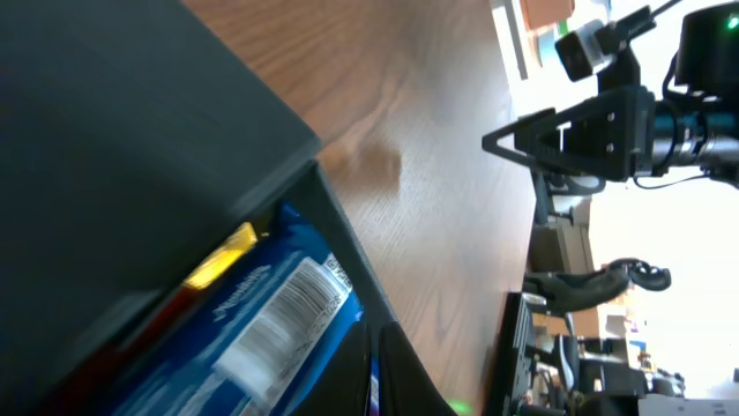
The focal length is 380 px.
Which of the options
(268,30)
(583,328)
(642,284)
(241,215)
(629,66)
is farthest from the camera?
(583,328)

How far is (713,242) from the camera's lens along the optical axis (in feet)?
10.94

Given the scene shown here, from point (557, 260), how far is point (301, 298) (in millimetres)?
4118

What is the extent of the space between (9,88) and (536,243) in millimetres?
4199

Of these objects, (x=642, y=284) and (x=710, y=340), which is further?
(x=710, y=340)

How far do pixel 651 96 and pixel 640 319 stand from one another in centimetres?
436.3

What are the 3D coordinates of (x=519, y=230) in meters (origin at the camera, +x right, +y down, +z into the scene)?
(0.277, 0.041, 0.709)

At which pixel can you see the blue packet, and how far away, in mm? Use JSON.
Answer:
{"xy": [266, 335], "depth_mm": 99}

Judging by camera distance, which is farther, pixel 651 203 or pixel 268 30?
pixel 651 203

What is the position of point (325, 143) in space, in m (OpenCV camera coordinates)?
(-0.032, -0.044, 0.256)

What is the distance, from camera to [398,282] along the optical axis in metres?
0.32

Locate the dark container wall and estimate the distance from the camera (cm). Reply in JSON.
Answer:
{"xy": [116, 150], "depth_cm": 8.6}

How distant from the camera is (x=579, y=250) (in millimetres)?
3703

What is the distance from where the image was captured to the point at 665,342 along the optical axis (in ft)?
11.76

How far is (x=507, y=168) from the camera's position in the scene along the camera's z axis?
68.0 centimetres

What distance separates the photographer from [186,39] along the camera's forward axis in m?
0.11

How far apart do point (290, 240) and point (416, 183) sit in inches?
10.32

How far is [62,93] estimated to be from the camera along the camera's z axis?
84 millimetres

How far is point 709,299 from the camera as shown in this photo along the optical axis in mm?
3381
